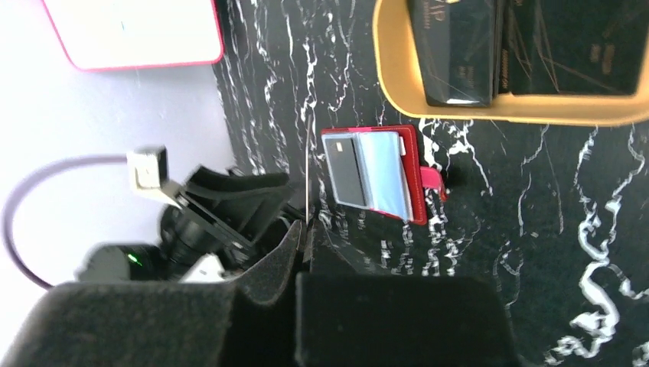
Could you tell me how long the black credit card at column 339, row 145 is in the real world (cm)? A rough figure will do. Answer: Around 9 centimeters.
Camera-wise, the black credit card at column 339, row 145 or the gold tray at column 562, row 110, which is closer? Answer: The gold tray.
